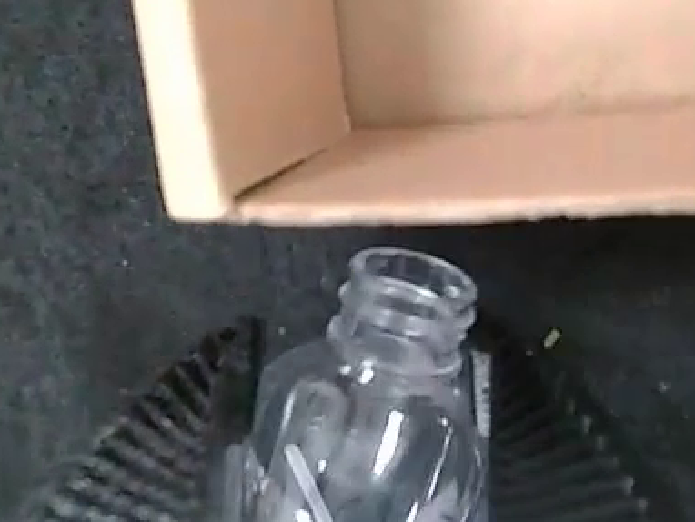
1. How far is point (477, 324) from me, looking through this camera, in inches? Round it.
Roughly 5 inches.
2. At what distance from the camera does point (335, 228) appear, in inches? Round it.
Roughly 6 inches.
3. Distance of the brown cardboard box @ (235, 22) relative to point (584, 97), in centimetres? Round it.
Roughly 6 centimetres.
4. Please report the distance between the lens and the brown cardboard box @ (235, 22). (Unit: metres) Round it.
Roughly 0.09 metres.
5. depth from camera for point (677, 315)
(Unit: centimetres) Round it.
Roughly 13 centimetres.
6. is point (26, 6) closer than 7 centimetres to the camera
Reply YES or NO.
NO.
